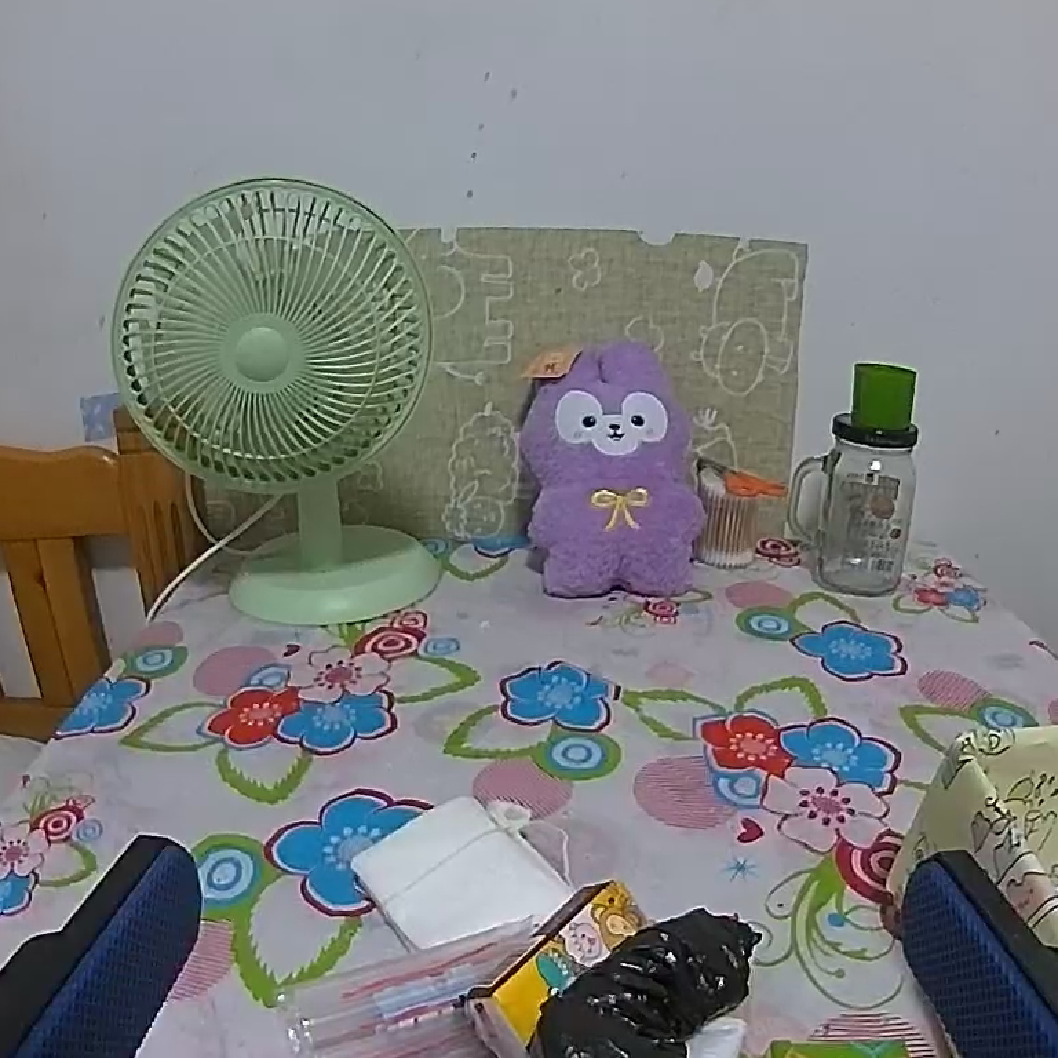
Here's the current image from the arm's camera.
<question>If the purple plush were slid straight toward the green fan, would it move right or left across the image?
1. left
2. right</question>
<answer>1</answer>
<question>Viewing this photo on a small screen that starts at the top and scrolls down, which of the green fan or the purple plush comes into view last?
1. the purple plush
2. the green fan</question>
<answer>1</answer>
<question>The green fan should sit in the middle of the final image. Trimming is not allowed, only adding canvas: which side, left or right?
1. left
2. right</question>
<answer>1</answer>
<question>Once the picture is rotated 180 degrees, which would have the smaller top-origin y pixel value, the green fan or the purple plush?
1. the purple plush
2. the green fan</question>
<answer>1</answer>
